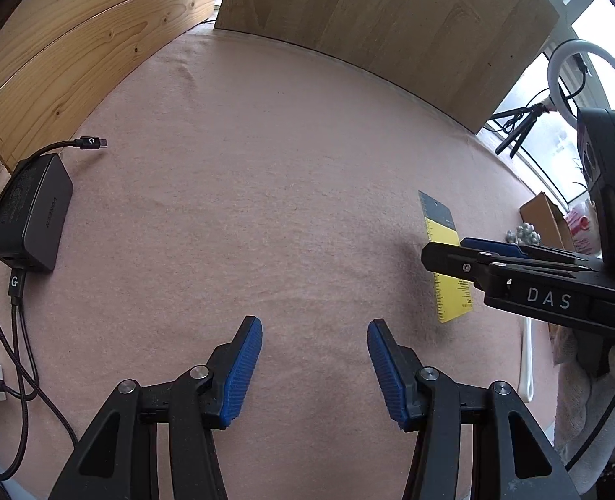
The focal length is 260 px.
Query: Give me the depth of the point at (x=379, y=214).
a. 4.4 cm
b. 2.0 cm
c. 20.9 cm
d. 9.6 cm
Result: c
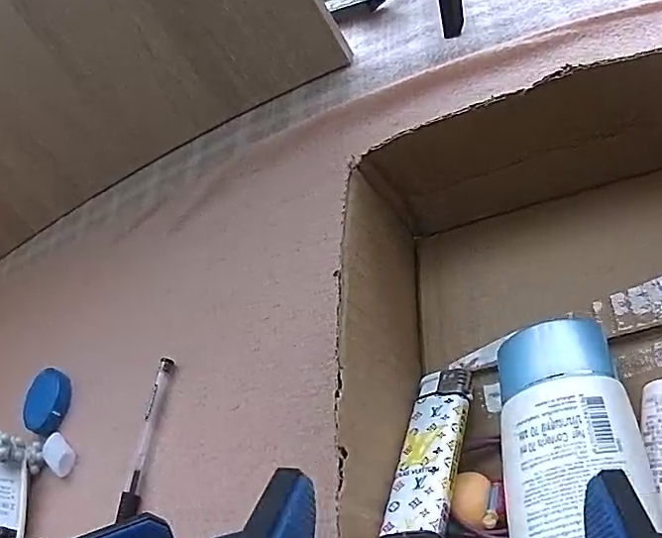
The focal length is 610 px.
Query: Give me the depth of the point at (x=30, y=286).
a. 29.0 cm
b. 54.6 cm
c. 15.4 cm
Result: b
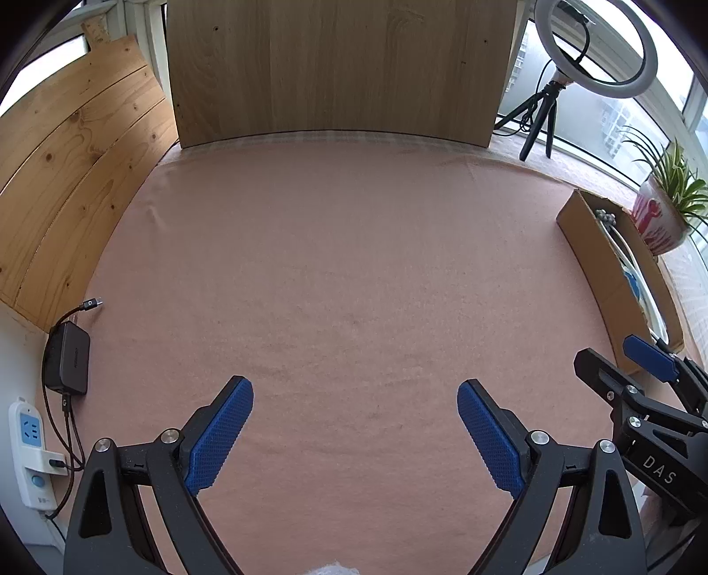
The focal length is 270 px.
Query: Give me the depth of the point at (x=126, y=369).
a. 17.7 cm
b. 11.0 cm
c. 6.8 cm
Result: a
